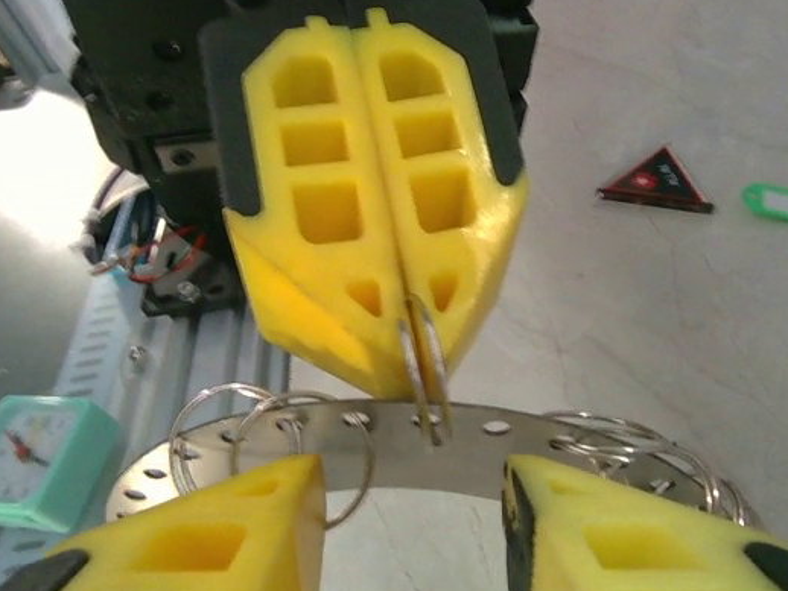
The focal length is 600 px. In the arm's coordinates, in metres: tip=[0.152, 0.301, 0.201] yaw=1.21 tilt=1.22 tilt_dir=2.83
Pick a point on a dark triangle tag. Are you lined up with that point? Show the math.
Dark triangle tag: pixel (657, 180)
Where the gripper would land if lowered straight down: below the picture
Gap right in the picture: about 0.139 m
Gap up in the picture: about 0.263 m
Picture right, in the arm's axes = (cos(yaw), sin(yaw)) = (cos(1.21), sin(1.21)) = (0.353, 0.936)
Picture up, in the arm's axes = (-sin(yaw), cos(yaw)) = (-0.936, 0.353)
Move = gap right * picture right + gap up * picture up = 0.139 * (0.353, 0.936) + 0.263 * (-0.936, 0.353) = (-0.197, 0.223) m
New position = tip + move = (0.152, 0.301) + (-0.197, 0.223) = (-0.045, 0.524) m
Distance to move = sqrt((-0.197)^2 + 0.223^2) = 0.298 m
Lined up (within 0.02 m)? 0.298 >= 0.02, so no
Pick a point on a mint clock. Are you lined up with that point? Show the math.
Mint clock: pixel (23, 465)
Where the gripper would land if lowered straight down: below the picture
Gap right in the picture: about -0.220 m
Gap up in the picture: about 0.093 m
Picture right, in the arm's axes = (cos(yaw), sin(yaw)) = (cos(1.21), sin(1.21)) = (0.353, 0.936)
Picture up, in the arm's axes = (-sin(yaw), cos(yaw)) = (-0.936, 0.353)
Move = gap right * picture right + gap up * picture up = -0.220 * (0.353, 0.936) + 0.093 * (-0.936, 0.353) = (-0.165, -0.173) m
New position = tip + move = (0.152, 0.301) + (-0.165, -0.173) = (-0.013, 0.128) m
Distance to move = sqrt((-0.165)^2 + (-0.173)^2) = 0.239 m
Lined up (within 0.02 m)? 0.239 >= 0.02, so no
